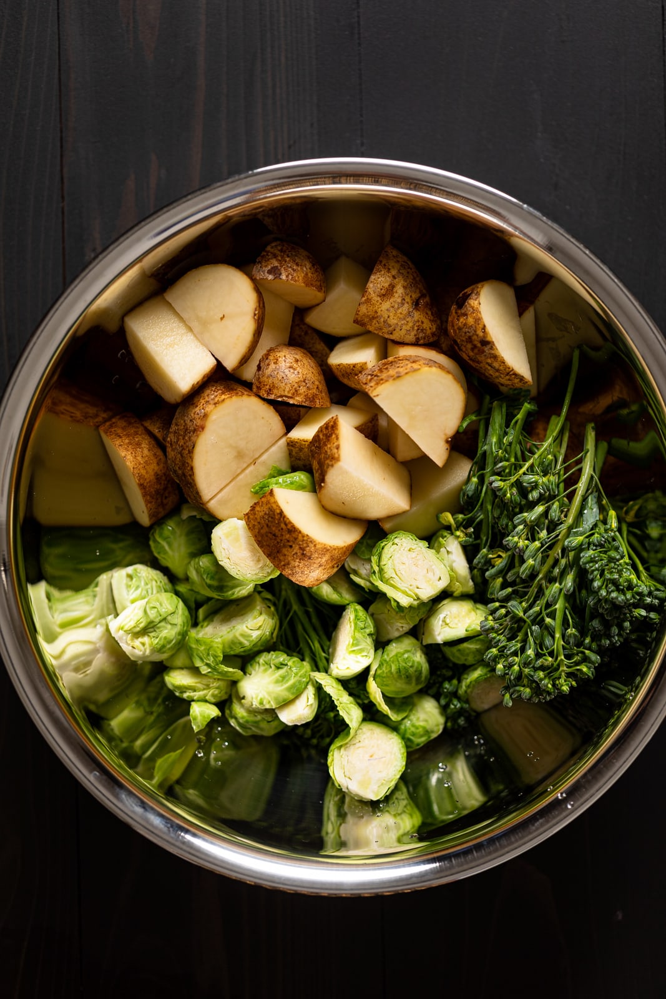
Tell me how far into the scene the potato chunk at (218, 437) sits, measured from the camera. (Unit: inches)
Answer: Looks like 15.3 in.
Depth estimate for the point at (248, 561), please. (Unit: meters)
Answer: I'd say 0.397 m.
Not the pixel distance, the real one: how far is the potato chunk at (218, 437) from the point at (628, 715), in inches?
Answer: Roughly 7.5 in in a straight line.
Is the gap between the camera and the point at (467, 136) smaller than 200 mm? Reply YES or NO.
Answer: NO
